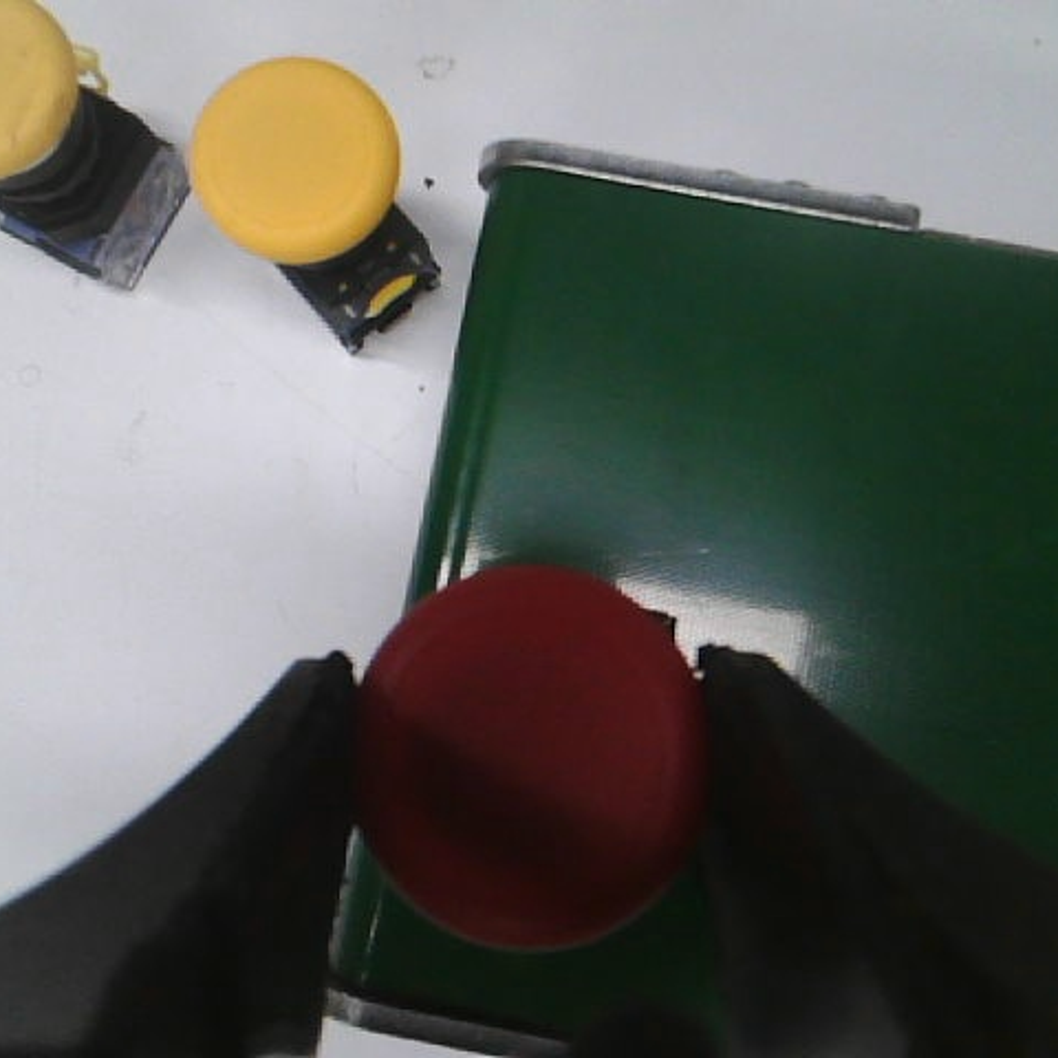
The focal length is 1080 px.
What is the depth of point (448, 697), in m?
0.11
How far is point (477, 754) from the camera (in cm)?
11.2
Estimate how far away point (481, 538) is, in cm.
19.4
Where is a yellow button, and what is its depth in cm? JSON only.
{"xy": [296, 137], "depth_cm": 19.5}
